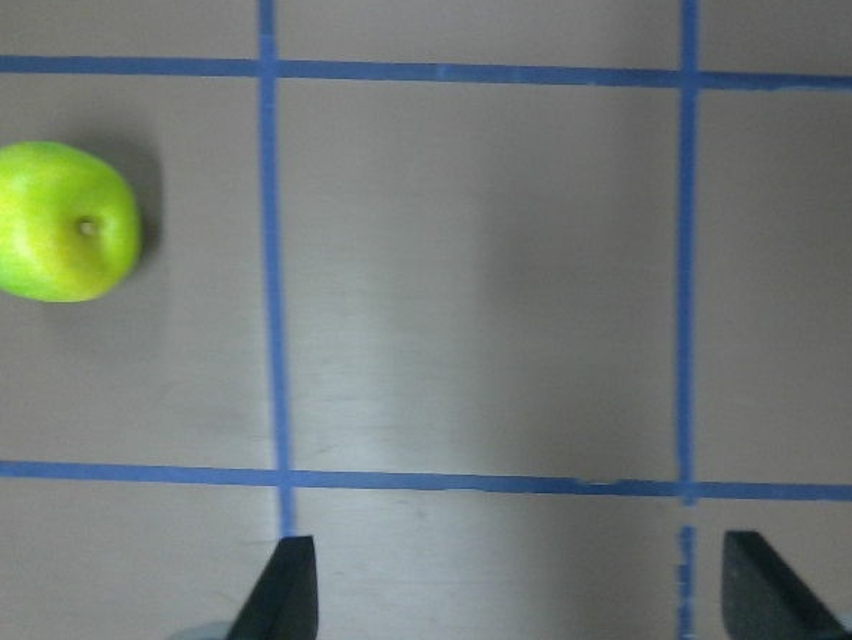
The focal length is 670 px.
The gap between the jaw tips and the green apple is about 28.4 cm.
